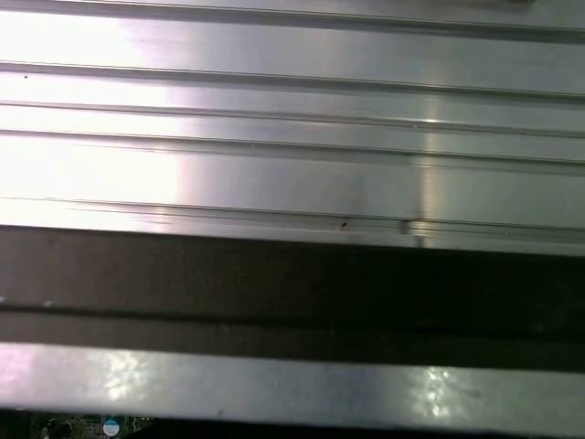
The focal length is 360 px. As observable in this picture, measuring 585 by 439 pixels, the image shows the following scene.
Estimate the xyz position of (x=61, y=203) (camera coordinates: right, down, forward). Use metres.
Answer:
(-0.141, -0.013, 0.220)

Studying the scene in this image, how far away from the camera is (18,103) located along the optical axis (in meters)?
0.21

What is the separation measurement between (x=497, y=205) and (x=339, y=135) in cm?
10.7

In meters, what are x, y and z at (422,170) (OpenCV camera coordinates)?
(0.081, -0.033, 0.222)

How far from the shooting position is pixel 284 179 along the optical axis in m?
0.22

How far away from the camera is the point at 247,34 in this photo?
208mm

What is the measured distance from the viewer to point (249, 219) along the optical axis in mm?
222

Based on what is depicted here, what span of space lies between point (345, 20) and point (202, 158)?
11.7 cm

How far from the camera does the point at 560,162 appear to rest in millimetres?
217

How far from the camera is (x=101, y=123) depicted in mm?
212

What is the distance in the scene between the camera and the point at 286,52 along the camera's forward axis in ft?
0.68

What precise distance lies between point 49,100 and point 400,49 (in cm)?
20.6

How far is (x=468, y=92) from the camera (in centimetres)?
21.0

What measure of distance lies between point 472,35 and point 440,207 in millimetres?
102

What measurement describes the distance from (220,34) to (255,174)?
82 mm

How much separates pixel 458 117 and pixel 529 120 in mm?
43

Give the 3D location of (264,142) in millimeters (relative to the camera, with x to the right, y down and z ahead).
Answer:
(-16, -49, 216)

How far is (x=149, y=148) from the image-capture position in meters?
0.22
